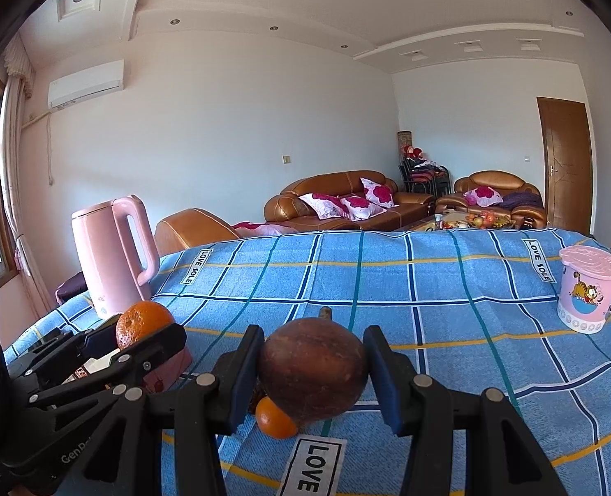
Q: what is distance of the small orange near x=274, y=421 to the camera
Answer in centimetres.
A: Roughly 14.7 cm
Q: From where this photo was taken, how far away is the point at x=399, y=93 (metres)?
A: Roughly 3.792 m
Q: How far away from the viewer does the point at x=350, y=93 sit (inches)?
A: Roughly 128.8 in
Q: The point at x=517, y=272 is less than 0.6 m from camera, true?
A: Yes
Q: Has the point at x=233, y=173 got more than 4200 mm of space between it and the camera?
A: No
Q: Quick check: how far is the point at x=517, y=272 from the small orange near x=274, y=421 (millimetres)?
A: Roughly 370 mm
